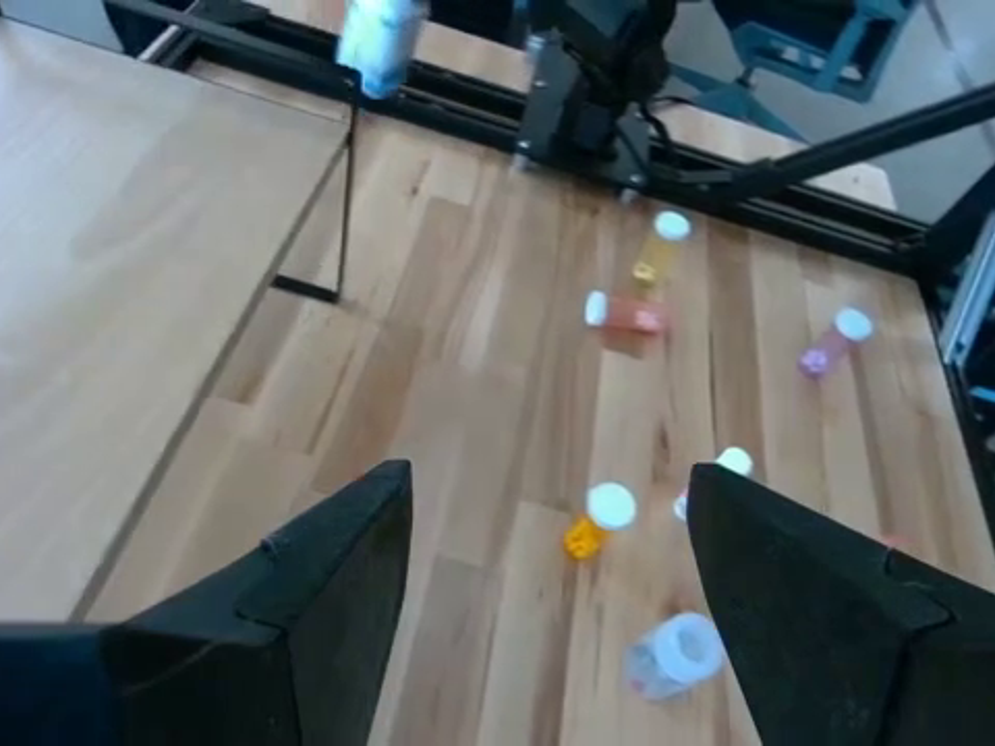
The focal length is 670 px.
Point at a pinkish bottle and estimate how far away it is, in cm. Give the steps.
Position in the image: (844, 334)
Edges: (805, 374), (863, 315)
Size in pixels = sqrt((863 - 805)^2 + (374 - 315)^2) = 83 px
Actual size: about 6.4 cm
Depth = focal length * actual size / size in pixels = 670 * 6.4 / 83 = 51.7 cm
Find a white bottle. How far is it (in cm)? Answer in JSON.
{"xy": [674, 660], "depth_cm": 34.0}
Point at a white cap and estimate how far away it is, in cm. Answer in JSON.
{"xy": [610, 508], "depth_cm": 37.4}
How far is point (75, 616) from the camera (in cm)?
21.2
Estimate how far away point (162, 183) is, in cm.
31.4
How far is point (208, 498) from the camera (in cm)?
38.8
